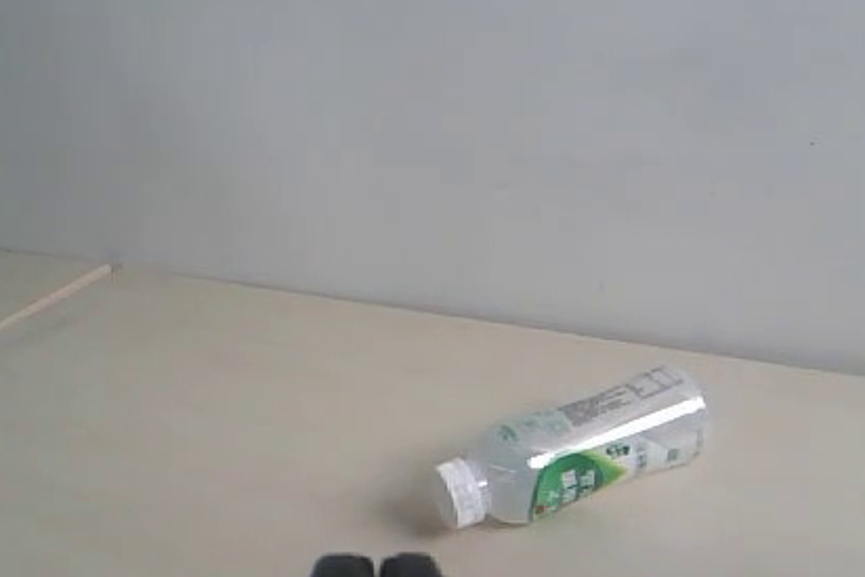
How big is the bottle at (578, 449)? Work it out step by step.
Physical span ≈ 17.7 cm
Edge pixels: (437, 501), (704, 404)
Span in the image = √((704 - 437)² + (501 - 404)²) = 284 px
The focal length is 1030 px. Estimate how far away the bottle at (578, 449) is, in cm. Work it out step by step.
Depth = focal length · physical span / span in the image = 1030 · 17.7 / 284 = 64.2 cm
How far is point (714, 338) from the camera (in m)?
0.799
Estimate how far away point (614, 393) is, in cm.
65.2
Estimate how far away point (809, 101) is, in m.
0.678
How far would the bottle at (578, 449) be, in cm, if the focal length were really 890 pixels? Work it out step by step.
Depth = focal length · physical span / span in the image = 890 · 17.7 / 284 = 55.5 cm
